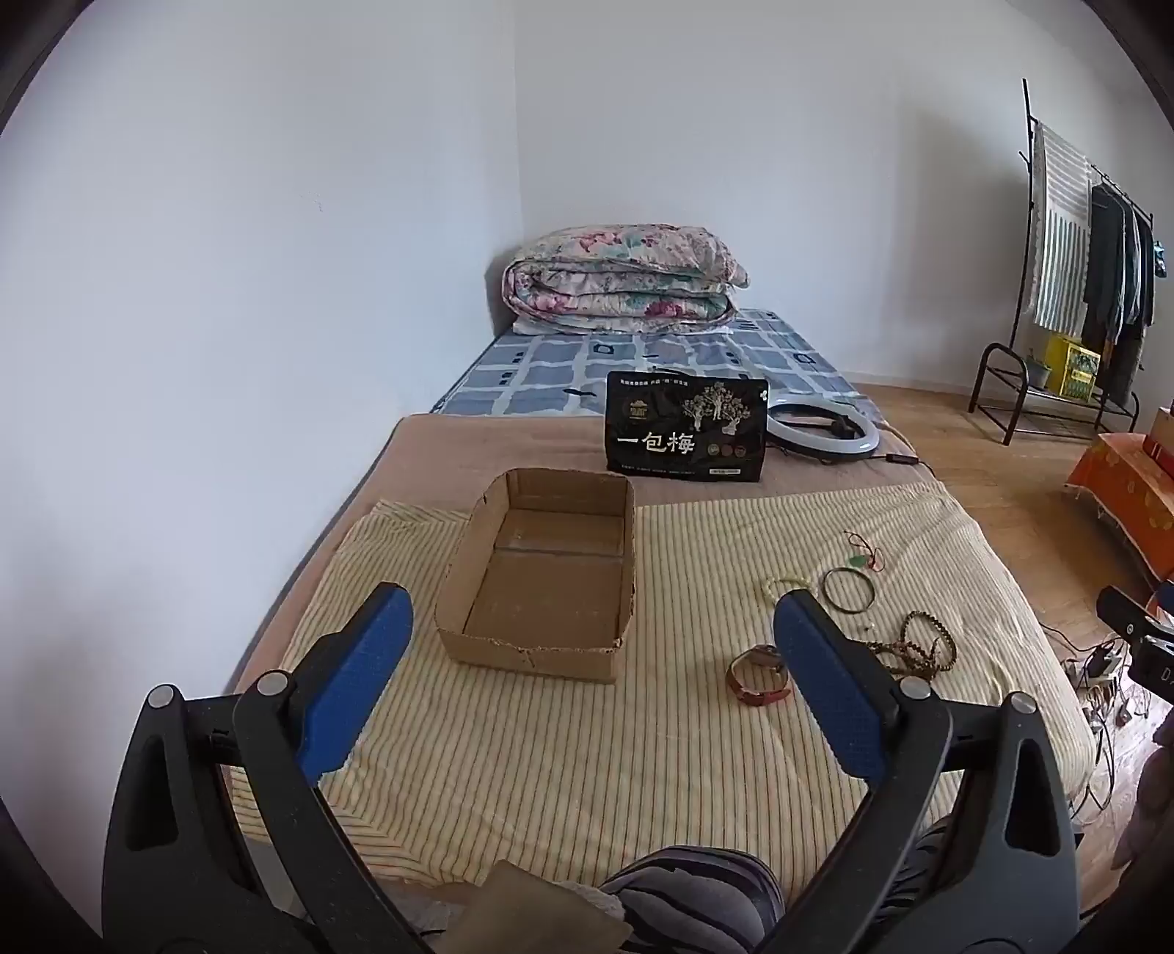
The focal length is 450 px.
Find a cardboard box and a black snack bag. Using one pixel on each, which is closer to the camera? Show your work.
Cardboard box: pixel (536, 591), depth ≈ 46.4 cm
Black snack bag: pixel (670, 425), depth ≈ 62.6 cm
Comparison: 46.4 < 62.6
Closer to the camera: cardboard box
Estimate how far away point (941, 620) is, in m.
0.383
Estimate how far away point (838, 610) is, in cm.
42.2
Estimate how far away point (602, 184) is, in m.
1.495
